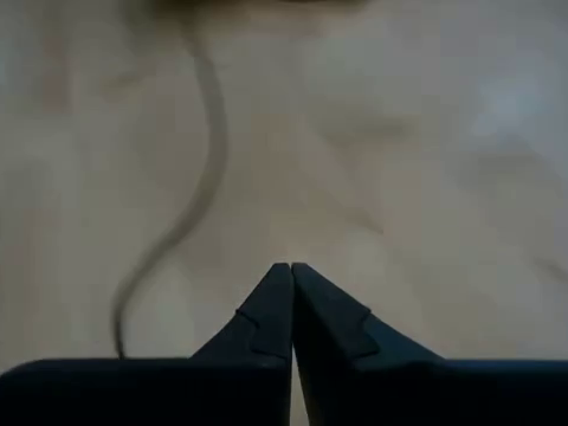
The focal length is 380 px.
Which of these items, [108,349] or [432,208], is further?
[432,208]

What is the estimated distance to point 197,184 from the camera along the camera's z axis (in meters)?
0.190

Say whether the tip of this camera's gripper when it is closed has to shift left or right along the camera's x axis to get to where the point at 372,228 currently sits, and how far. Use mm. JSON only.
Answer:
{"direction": "right", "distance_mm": 37}

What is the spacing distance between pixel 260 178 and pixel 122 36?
15.1 cm

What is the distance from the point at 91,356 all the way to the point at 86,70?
0.176 meters

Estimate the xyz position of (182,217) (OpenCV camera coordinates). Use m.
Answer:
(-0.049, 0.002, 0.181)

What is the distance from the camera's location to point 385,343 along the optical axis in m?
0.064

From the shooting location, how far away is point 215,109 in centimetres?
21.3

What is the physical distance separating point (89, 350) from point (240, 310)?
0.370 feet

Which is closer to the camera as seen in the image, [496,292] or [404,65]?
[496,292]

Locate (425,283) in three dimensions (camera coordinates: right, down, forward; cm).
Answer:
(5.7, 2.9, 16.1)

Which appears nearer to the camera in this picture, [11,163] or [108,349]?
[108,349]

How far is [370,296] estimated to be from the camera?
0.160m

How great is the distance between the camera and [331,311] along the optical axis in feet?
0.247

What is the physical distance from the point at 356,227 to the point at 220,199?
65 millimetres

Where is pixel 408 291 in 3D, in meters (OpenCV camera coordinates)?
(0.050, 0.032, 0.160)

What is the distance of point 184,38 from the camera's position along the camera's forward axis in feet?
0.800

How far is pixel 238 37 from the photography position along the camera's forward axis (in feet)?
0.793

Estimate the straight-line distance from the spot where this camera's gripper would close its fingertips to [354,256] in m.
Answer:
0.065

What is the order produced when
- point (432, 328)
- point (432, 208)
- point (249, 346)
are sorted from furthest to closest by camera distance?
point (432, 208), point (432, 328), point (249, 346)

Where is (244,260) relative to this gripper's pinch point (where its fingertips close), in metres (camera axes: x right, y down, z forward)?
(-0.020, 0.002, 0.060)

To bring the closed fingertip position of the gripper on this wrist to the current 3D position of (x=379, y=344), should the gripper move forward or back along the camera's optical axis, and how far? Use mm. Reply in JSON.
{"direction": "back", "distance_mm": 46}

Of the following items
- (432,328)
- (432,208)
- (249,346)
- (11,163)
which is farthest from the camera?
(11,163)

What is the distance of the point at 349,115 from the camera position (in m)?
0.206

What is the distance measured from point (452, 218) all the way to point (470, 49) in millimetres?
113

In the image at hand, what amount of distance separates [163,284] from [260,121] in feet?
0.327

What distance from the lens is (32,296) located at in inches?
6.48
